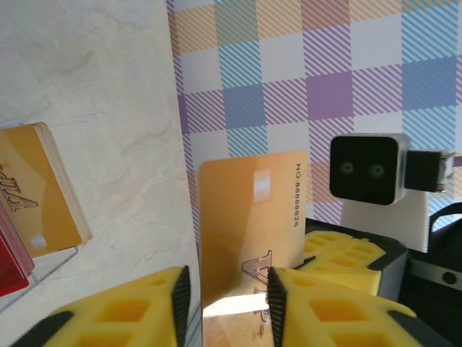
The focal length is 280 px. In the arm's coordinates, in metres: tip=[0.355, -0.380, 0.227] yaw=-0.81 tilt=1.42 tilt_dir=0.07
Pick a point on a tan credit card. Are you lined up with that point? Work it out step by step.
Tan credit card: at (253, 202)
Going straight down, the gripper lands at: (214, 282)
Gap right in the picture ≈ -0.001 m
Gap up in the picture ≈ 0.027 m
Picture right, in the arm's axes = (cos(yaw), sin(yaw)) = (cos(-0.81), sin(-0.81)) = (0.689, -0.724)
Picture up, in the arm's axes = (-sin(yaw), cos(yaw)) = (0.724, 0.689)
Move = gap right · picture right + gap up · picture up = -0.001 · (0.689, -0.724) + 0.027 · (0.724, 0.689) = (0.019, 0.019) m
Goal = tip + move = (0.355, -0.380) + (0.019, 0.019) = (0.374, -0.361) m
Distance to move = √(0.019² + 0.019²) = 0.027 m
Lined up (within 0.02 m)? 0.027 ≥ 0.02, so no
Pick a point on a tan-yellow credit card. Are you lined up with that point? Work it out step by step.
Tan-yellow credit card: at (34, 187)
Going straight down, the gripper lands at: (214, 282)
Gap right in the picture ≈ 0.035 m, after correcting for the viewing angle (in raw pixels, the point is left of the landing spot)
Gap up in the picture ≈ 0.060 m
Picture right, in the arm's axes = (cos(yaw), sin(yaw)) = (cos(-0.81), sin(-0.81)) = (0.689, -0.724)
Picture up, in the arm's axes = (-sin(yaw), cos(yaw)) = (0.724, 0.689)
Move = gap right · picture right + gap up · picture up = 0.035 · (0.689, -0.724) + 0.060 · (0.724, 0.689) = (0.068, 0.016) m
Goal = tip + move = (0.355, -0.380) + (0.068, 0.016) = (0.423, -0.364) m
Distance to move = √(0.068² + 0.016²) = 0.070 m
Lined up (within 0.02 m)? 0.070 ≥ 0.02, so no
